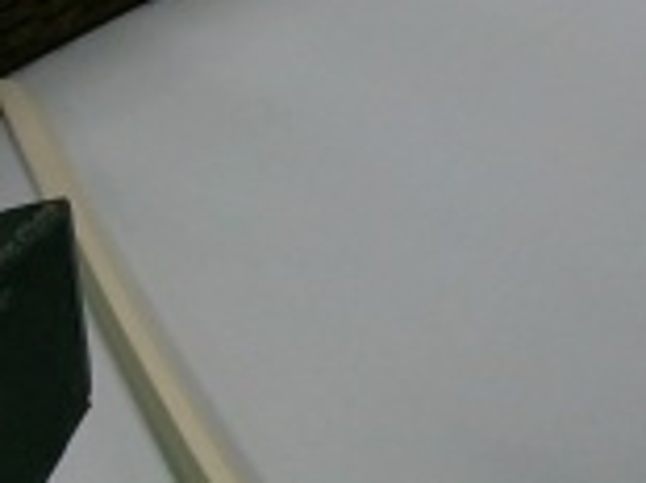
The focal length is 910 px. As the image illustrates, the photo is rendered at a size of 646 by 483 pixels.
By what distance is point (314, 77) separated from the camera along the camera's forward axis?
1.338 ft

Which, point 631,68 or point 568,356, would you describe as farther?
point 631,68

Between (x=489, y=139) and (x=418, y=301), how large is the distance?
0.089 metres

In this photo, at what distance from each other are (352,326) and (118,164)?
14.6cm

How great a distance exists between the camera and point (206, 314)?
31.1cm

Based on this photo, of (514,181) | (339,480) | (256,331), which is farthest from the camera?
(514,181)

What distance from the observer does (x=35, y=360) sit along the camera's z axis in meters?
0.086

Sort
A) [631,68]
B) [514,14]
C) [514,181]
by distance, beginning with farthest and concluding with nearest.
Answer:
[514,14]
[631,68]
[514,181]

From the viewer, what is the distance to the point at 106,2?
47.2 centimetres

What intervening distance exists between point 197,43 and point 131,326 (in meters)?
0.192

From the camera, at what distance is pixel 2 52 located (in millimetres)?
447

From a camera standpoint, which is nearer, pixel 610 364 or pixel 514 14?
pixel 610 364

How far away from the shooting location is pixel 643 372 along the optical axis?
25.7 cm

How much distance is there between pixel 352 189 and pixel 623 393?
0.438 ft

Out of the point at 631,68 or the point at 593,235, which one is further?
the point at 631,68

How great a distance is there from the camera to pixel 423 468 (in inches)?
9.84

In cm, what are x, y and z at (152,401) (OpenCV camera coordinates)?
(-5.1, 4.8, 28.4)

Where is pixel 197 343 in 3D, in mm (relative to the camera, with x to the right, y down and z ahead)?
(-39, 32, 302)

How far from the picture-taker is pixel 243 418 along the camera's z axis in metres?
0.275

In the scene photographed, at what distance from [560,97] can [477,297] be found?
0.115 m

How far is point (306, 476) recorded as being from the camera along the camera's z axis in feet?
0.840

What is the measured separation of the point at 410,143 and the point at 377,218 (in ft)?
0.145

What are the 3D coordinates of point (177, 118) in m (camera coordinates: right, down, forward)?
(-0.063, -0.055, 0.403)
